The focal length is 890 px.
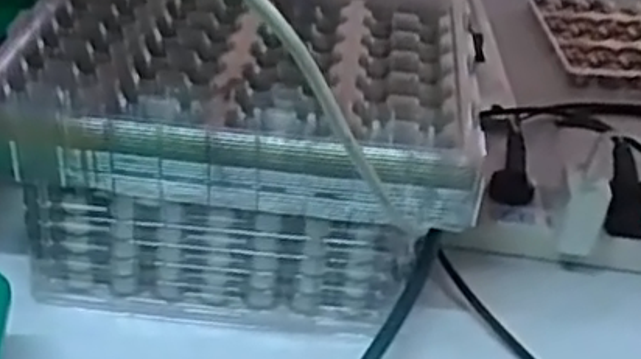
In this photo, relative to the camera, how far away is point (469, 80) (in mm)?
595

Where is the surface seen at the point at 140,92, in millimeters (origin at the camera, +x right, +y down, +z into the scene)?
(-115, -56, 565)

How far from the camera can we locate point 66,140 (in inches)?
20.63

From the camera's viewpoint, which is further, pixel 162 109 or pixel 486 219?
pixel 486 219

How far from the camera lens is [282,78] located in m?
0.599

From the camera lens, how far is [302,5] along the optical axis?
68.1 cm

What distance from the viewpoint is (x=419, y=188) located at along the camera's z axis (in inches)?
20.64

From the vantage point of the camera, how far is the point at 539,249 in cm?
68.3

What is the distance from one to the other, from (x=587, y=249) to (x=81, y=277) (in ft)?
1.176

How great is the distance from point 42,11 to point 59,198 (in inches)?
6.39

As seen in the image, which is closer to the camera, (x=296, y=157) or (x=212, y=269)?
(x=296, y=157)

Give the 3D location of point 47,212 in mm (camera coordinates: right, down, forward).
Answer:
(-176, 21, 561)

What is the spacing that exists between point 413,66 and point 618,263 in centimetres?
21.6

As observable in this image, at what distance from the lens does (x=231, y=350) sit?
564mm

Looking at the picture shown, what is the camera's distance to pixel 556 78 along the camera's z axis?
0.928m

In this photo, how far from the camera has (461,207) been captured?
0.528m

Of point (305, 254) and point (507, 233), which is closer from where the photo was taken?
point (305, 254)

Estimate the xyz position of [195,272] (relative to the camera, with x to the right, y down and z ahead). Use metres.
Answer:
(-0.084, 0.062, 0.585)

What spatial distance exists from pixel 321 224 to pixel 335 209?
1.7cm

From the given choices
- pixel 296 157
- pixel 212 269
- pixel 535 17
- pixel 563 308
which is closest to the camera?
pixel 296 157

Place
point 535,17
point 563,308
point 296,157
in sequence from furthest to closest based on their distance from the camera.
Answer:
point 535,17
point 563,308
point 296,157

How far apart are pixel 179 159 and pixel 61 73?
11.2 cm

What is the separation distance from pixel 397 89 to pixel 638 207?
0.704ft
